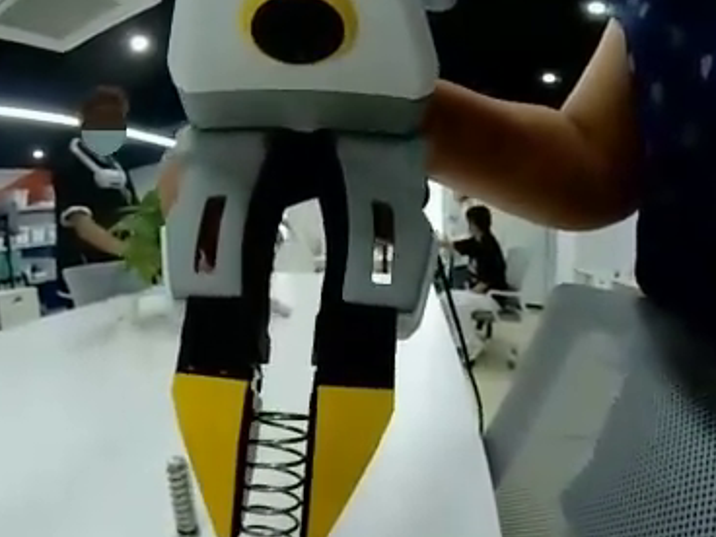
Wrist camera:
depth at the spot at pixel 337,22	92 mm
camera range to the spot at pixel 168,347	673 mm
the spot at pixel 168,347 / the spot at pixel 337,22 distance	701 mm
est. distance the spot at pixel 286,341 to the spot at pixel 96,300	898 mm
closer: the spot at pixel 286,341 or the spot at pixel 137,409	the spot at pixel 137,409
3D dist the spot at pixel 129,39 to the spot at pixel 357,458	3911 mm
